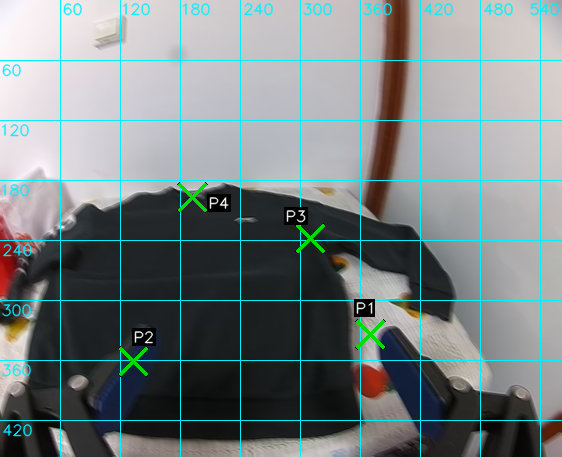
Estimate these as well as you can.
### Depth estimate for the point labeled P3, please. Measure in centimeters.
51.3

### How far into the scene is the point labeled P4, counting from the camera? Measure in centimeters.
67.3

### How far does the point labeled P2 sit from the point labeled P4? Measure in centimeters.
64.1

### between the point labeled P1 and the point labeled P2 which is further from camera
point labeled P1

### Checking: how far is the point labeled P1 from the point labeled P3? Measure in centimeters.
22.5

